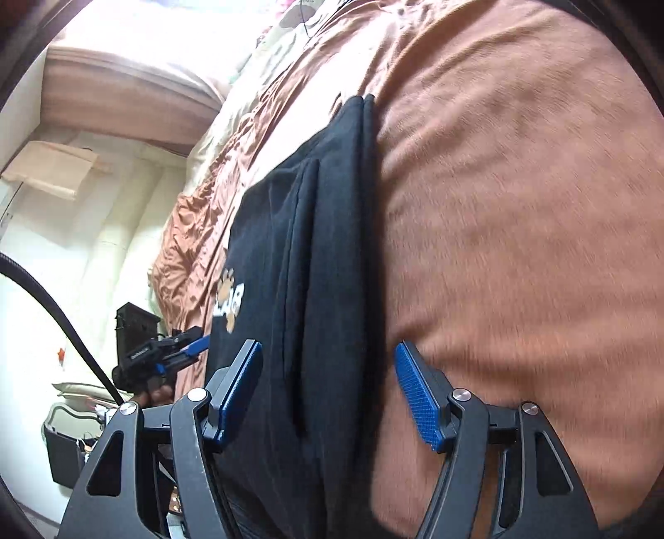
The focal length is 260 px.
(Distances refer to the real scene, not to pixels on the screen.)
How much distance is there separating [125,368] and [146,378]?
32mm

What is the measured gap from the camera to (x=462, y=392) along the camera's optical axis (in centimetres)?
7.4

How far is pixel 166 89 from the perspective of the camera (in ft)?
3.229

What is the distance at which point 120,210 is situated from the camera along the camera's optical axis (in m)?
1.106

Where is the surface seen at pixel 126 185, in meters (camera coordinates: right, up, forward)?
(-1.311, 0.600, 1.221)

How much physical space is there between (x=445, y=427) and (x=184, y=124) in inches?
71.58

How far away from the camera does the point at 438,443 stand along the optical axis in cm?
6.3

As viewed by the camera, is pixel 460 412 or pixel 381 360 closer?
pixel 460 412

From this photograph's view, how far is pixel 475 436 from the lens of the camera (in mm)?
55

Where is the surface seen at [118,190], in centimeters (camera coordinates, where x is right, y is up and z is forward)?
(-134.4, 56.2, 118.6)

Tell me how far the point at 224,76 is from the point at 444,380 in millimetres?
1568

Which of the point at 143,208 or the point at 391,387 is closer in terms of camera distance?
the point at 391,387

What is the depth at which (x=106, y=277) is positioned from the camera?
949 mm

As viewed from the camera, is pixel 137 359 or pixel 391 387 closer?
pixel 391 387

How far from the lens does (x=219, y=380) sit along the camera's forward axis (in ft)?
0.285

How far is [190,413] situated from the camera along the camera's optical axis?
0.066 metres

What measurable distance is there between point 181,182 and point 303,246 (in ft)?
5.525

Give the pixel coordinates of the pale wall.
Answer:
(54, 265)
